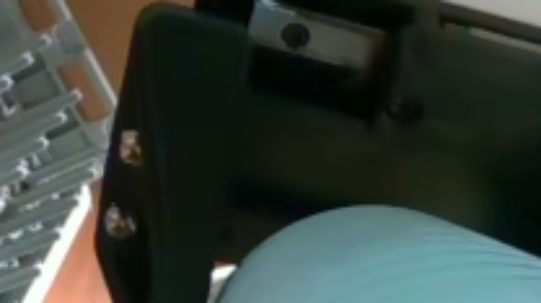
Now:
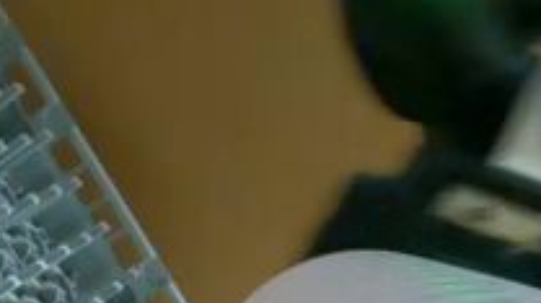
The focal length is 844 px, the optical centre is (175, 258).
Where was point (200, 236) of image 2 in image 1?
out of view
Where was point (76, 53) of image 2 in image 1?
out of view
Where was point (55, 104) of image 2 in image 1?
out of view
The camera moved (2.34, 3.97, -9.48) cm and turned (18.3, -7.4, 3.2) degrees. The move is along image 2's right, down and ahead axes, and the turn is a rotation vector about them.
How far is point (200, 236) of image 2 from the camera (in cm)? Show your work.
Match in image 1: out of view, so can't triangulate
Depth ≈ 98.3 cm
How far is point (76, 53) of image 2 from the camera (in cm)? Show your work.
Match in image 1: out of view, so can't triangulate
Depth ≈ 99.6 cm
